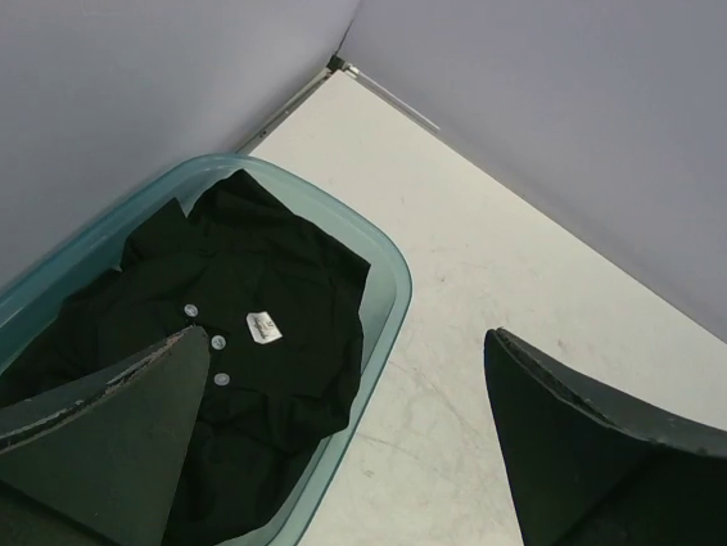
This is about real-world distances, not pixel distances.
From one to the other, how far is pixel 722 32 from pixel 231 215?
647 millimetres

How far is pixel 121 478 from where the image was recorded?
96 mm

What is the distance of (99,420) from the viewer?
0.290 ft

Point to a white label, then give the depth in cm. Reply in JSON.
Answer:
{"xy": [261, 328], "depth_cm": 44.1}

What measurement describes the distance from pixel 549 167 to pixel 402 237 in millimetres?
346

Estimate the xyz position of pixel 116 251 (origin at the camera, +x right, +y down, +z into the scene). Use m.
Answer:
(-0.202, -0.018, 0.412)

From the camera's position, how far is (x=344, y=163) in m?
0.691

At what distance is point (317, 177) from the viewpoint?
65.0 cm

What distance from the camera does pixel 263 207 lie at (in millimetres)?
503

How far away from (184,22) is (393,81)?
529 millimetres

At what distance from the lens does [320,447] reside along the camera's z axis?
0.369 meters

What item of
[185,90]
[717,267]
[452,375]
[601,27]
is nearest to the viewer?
[185,90]

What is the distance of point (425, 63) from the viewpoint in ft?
2.657

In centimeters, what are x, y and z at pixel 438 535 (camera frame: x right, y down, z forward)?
(6.8, 23.6, 44.9)

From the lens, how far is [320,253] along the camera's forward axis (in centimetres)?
51.1

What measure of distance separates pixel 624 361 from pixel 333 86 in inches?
23.57

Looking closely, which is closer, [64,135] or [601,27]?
[64,135]

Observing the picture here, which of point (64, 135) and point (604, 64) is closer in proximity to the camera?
point (64, 135)
